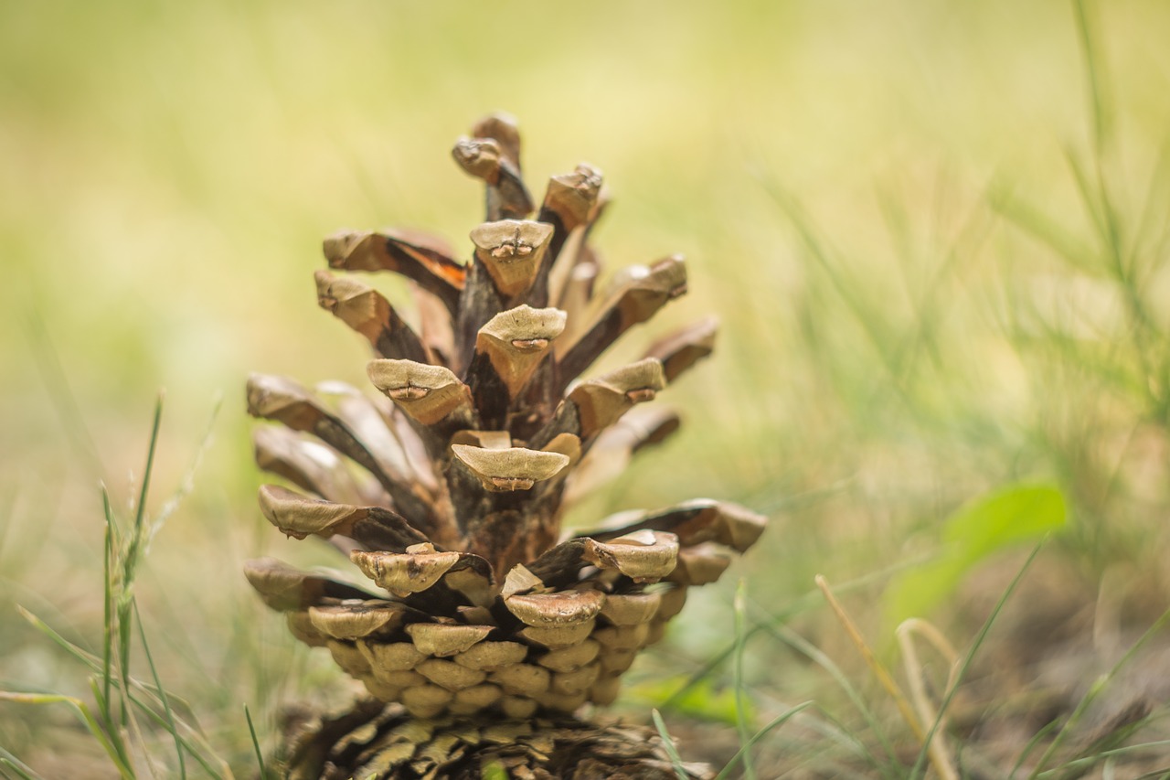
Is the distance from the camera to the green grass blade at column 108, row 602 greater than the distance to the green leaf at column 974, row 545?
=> No.
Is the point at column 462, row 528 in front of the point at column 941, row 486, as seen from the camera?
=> Yes.
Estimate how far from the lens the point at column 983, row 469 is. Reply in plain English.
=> The distance from the camera to the point at column 983, row 469 is 17.2 cm.
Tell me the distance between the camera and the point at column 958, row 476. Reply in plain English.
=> The distance from the camera to the point at column 958, row 476 is 17.6 cm.
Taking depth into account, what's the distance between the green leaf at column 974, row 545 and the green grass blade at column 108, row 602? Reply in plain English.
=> The straight-line distance between the green leaf at column 974, row 545 and the green grass blade at column 108, row 602 is 8.7 cm.
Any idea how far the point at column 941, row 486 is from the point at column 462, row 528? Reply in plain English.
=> A string stretched from the point at column 941, row 486 to the point at column 462, row 528 would measure 8.1 cm.
